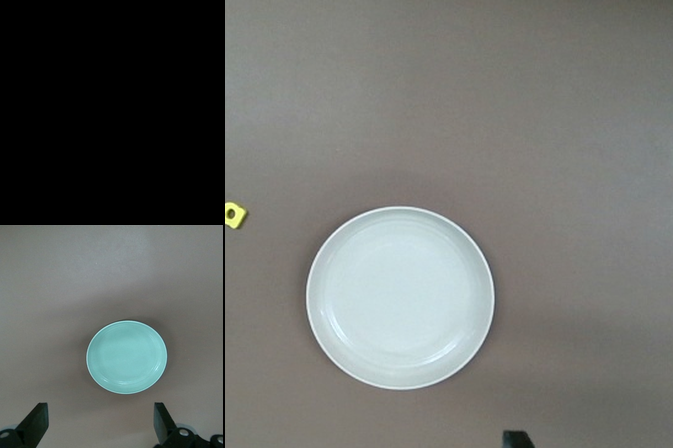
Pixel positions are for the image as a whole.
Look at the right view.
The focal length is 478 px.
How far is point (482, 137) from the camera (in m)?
0.499
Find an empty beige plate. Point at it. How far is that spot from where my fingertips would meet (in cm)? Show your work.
Where the fingertips would meet: at (366, 441), depth ≈ 16.4 cm
Empty beige plate: at (401, 298), depth ≈ 52.5 cm
Ahead = object depth - fingertip depth = 52.5 - 16.4 = 36.1 cm
Right of the fingertips ≈ 1.5 cm
Down from the fingertips ≈ -2.6 cm
Distance = √(ahead² + right² + down²) = √(36.1² + 1.5² + (-2.6)²) = 36.2 cm
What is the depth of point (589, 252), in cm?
51.3
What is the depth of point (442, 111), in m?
0.496
